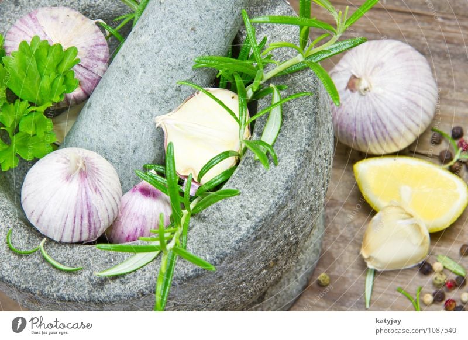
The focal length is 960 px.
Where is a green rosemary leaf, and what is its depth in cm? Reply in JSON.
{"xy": [173, 184], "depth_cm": 31.4}
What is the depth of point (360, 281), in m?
0.414
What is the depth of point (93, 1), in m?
0.362
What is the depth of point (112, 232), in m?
0.343
